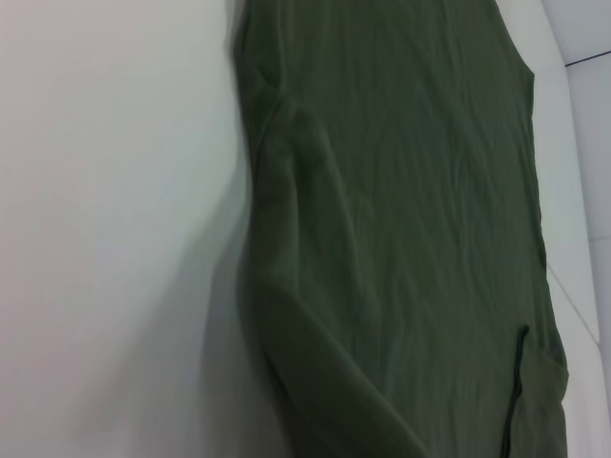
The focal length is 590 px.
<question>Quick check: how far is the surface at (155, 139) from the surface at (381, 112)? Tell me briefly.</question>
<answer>Straight line: 19.9 cm.</answer>
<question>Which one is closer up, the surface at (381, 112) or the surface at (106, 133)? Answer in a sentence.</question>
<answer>It's the surface at (106, 133).</answer>
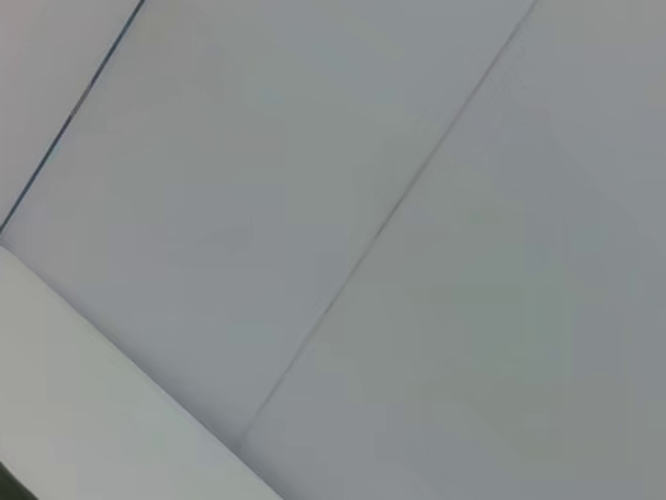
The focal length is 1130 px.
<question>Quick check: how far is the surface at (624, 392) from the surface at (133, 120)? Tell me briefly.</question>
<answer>Straight line: 57.1 cm.</answer>
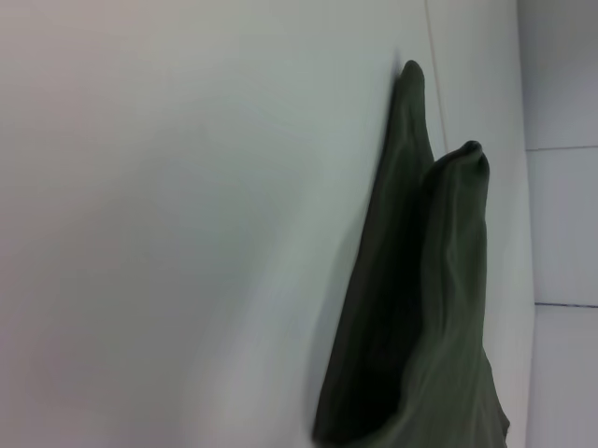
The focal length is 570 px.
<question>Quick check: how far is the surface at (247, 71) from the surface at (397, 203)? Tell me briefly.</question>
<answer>Straight line: 13.1 cm.</answer>
